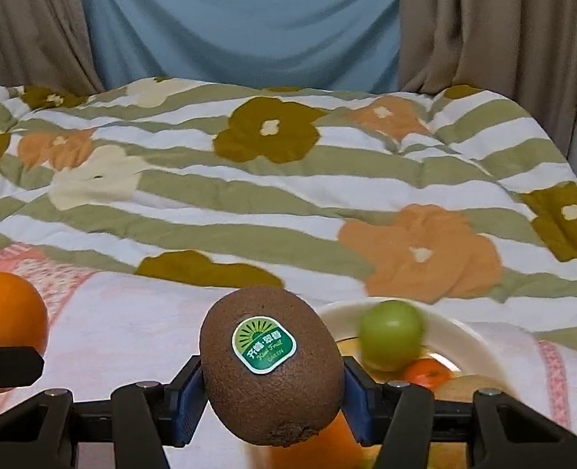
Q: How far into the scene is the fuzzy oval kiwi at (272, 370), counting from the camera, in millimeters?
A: 114 mm or so.
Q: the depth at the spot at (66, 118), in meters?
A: Roughly 1.162 m from the viewpoint.
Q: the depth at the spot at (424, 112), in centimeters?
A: The camera is 112.6 cm from the spot at (424, 112).
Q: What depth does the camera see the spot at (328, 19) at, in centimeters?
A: 130.3 cm or so.
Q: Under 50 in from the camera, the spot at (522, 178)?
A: yes
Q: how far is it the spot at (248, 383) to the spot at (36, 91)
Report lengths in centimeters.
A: That's roughly 155.6 cm.
